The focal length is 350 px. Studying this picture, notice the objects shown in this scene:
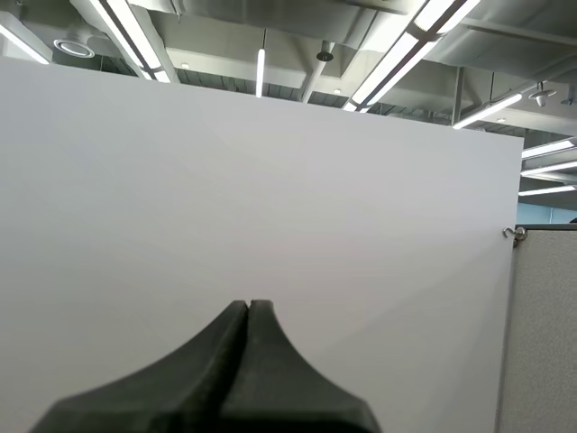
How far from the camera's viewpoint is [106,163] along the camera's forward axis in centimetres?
50.0

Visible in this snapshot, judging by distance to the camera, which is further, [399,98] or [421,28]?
[399,98]

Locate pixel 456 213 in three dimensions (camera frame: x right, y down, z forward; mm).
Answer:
(266, -11, 557)

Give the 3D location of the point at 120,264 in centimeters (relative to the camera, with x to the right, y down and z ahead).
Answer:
(-24.5, 6.4, 49.9)

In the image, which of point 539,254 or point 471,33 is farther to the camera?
point 471,33

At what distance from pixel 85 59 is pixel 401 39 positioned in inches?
128.24

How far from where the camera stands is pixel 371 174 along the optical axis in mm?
542

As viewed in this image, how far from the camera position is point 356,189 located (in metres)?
0.539

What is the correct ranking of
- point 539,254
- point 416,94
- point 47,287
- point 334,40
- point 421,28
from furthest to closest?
point 416,94 > point 334,40 > point 421,28 > point 539,254 > point 47,287

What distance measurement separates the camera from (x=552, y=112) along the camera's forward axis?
3.615 meters

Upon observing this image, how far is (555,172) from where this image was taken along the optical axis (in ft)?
15.961

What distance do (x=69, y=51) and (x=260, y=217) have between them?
148.17 inches

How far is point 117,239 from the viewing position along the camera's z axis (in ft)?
1.639

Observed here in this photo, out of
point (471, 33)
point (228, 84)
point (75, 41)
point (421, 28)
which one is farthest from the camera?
point (228, 84)

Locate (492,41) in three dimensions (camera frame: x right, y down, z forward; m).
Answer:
(1.314, -1.159, 2.249)

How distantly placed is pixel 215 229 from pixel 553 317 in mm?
501

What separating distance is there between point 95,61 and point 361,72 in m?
2.837

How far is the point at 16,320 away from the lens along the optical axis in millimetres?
483

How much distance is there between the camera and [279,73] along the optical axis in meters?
3.797

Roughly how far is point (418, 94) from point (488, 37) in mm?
2059

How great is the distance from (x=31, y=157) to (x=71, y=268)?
6.59 inches

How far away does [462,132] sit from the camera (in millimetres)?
561

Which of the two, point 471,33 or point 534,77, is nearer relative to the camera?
point 471,33
